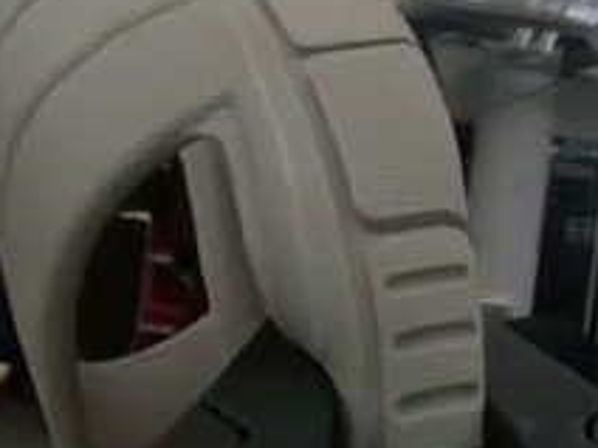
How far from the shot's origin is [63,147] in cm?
10.4

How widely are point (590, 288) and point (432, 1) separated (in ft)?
6.215

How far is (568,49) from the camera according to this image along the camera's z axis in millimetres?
5382

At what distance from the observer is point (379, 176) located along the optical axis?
87 millimetres

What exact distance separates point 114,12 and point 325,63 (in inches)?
1.06

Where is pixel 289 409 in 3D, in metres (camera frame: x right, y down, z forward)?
(-0.001, 0.015, 0.075)

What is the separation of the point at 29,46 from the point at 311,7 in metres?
0.036

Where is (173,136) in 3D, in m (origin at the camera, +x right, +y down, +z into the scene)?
(-0.014, -0.009, 0.098)

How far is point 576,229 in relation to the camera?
5323 mm

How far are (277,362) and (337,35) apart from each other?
1.33 inches

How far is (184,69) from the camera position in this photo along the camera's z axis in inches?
3.83

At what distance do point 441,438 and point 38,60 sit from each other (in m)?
0.063

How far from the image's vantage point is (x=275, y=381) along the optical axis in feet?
0.263

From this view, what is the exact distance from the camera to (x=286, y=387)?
79 mm

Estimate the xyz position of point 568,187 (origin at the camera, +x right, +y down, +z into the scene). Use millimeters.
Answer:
(1571, -219, 5334)

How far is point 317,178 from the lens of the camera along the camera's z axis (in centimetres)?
8.7

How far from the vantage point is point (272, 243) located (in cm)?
8.9

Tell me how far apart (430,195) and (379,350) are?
16mm
